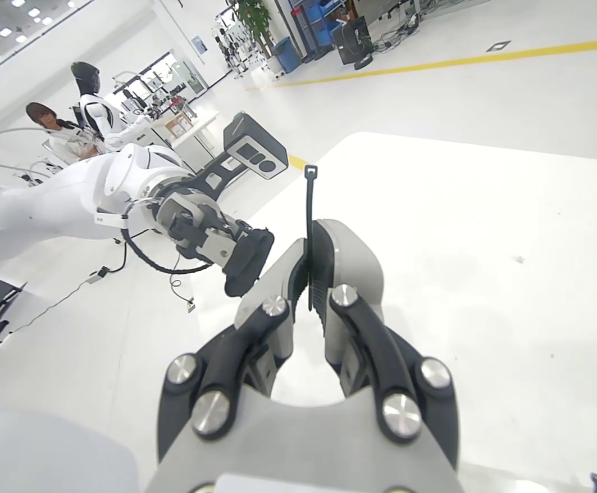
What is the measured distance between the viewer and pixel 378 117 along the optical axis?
6.698 feet

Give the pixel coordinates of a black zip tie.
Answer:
[309,207]

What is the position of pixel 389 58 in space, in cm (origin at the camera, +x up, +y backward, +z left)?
(218.5, -275.4, -106.1)

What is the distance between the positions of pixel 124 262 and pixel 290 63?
424.4 centimetres

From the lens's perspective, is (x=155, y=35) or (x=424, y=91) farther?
(x=155, y=35)

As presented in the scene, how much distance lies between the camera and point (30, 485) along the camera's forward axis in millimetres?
238

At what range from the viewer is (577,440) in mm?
186

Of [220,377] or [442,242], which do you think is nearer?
[220,377]

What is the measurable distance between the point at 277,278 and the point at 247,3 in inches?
221.05

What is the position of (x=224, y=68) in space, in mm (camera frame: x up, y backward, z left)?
(3931, -5412, 1622)

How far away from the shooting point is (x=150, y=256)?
102.56 inches

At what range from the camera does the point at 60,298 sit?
10.156 feet

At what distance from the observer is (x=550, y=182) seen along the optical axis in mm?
313

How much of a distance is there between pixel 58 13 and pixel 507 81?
7080 mm

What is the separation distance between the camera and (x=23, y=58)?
14.515ft

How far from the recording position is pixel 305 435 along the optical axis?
0.056 meters

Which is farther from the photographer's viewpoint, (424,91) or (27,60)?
(27,60)

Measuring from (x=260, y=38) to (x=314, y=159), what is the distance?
154.33 inches
